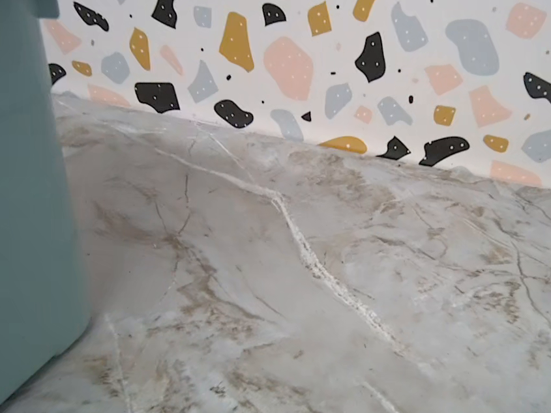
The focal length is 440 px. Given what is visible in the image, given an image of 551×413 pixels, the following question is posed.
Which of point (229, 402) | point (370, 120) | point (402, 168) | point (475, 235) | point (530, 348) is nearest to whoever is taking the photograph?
point (229, 402)

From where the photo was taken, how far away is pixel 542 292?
11.20 inches

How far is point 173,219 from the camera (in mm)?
359

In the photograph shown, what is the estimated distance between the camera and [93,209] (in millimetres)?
371

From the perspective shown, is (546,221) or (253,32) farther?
(253,32)

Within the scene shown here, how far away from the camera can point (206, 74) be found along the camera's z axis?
0.548 metres

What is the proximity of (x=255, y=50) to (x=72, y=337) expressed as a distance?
0.357 meters

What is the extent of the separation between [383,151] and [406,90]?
6.6 centimetres

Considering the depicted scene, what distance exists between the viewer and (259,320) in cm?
26.7

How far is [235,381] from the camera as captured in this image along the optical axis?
0.229 metres

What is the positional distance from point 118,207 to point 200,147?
123 mm

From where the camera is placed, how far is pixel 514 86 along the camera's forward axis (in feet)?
1.390

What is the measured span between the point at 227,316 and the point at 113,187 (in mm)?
184

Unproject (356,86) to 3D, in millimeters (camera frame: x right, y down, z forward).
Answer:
(90, -117, 486)

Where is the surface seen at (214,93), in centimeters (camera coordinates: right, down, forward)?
(-6.7, -12.0, 55.4)

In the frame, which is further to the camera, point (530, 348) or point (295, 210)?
point (295, 210)

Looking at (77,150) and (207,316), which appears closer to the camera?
(207,316)

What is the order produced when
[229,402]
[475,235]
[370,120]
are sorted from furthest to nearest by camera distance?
[370,120]
[475,235]
[229,402]

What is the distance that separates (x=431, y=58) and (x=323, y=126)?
13.5cm

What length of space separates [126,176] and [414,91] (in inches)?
11.57

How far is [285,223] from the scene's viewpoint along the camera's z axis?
35.6 centimetres

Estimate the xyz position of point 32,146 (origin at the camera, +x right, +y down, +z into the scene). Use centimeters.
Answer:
(-10.0, -2.1, 20.5)

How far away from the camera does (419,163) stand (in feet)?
1.612
